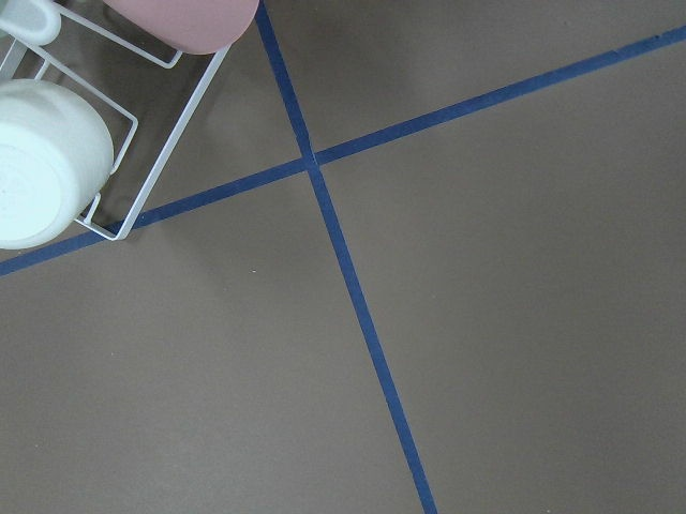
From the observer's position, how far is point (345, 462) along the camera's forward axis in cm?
38.6

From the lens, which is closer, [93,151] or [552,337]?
[93,151]

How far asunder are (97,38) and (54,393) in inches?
10.47

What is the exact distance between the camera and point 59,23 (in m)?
0.206

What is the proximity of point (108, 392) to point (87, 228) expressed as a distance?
0.412 feet

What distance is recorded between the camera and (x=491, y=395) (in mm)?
382

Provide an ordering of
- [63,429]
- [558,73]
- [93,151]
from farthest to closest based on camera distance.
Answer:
[63,429] → [558,73] → [93,151]

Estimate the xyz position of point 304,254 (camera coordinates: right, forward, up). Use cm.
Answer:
(-2.9, 37.1, 0.4)

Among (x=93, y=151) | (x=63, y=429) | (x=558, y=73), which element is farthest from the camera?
(x=63, y=429)

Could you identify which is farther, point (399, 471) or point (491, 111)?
point (399, 471)

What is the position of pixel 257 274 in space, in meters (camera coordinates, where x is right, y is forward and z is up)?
(-0.064, 0.372, -0.011)

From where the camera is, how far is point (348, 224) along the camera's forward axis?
369 mm

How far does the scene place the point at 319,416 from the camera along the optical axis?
1.256 ft

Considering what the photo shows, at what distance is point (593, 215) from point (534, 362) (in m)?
0.118

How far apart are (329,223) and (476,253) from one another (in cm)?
11.1

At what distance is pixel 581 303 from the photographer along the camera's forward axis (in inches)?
14.74

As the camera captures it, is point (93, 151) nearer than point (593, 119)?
Yes

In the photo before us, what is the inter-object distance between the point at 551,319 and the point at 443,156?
147 millimetres

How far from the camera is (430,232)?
369 mm

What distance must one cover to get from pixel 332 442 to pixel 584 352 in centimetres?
20.4

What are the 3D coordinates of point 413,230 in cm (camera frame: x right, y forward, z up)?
(5.2, 36.9, 2.2)

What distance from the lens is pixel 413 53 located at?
0.356m

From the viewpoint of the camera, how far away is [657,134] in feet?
1.188
